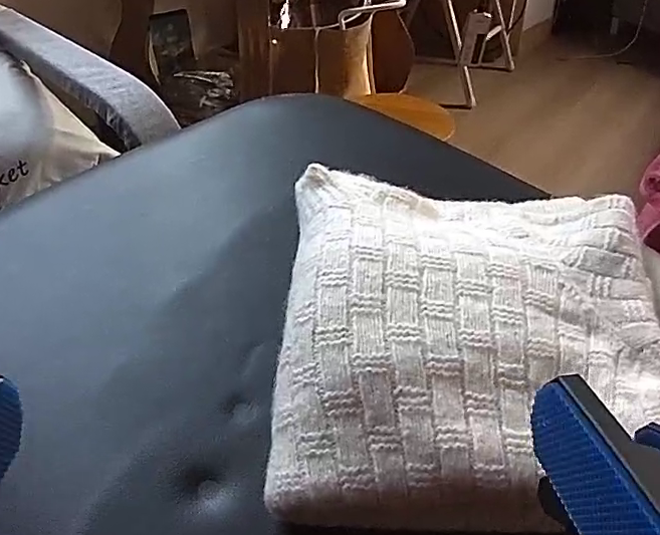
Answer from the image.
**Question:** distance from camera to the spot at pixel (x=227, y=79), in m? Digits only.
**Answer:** 1.29

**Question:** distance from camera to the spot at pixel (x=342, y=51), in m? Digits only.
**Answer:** 1.21

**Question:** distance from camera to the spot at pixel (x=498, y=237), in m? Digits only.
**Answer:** 0.38

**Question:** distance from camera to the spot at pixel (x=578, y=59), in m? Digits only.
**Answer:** 2.07

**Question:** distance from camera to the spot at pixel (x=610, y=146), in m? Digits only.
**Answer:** 1.64

